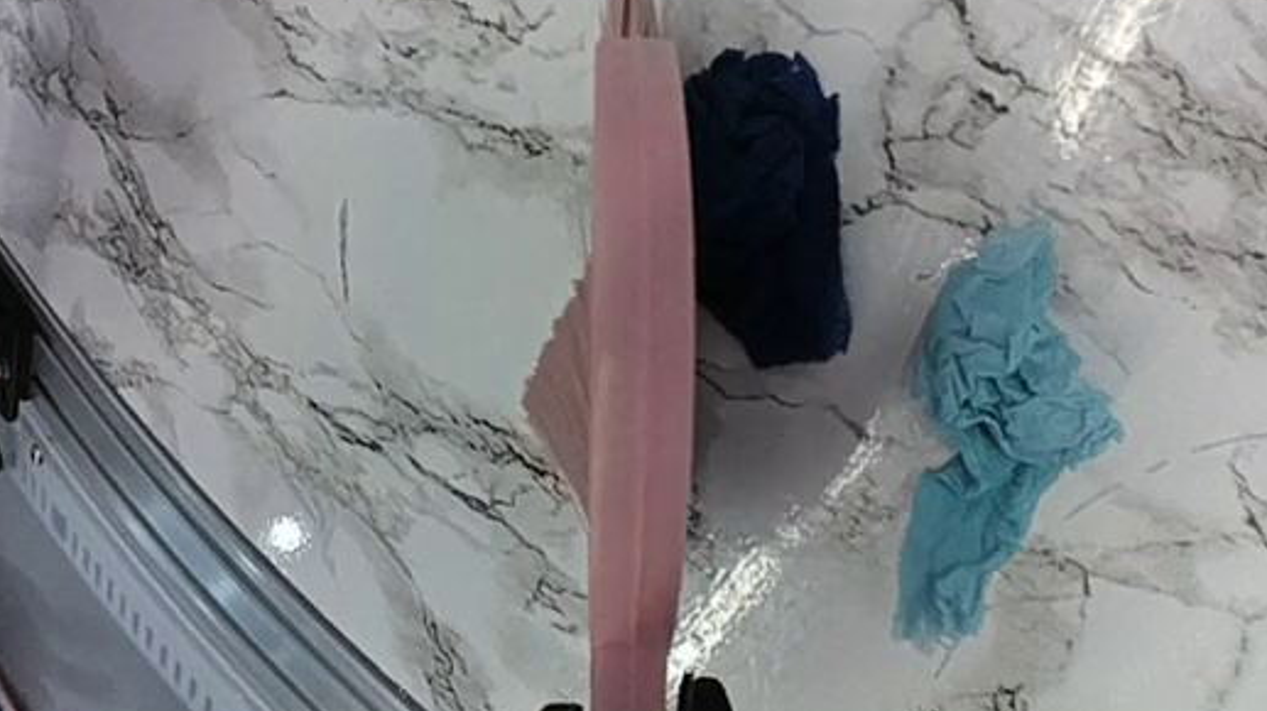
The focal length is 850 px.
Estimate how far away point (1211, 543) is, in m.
0.136
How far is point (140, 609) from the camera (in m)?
0.336
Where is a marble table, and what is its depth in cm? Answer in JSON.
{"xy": [314, 23], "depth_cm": 22.0}
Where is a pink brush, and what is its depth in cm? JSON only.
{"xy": [638, 344], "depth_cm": 7.8}
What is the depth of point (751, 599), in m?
0.188
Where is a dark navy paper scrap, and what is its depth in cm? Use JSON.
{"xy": [770, 207], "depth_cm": 16.0}
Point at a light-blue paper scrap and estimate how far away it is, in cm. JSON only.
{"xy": [996, 425], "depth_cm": 14.3}
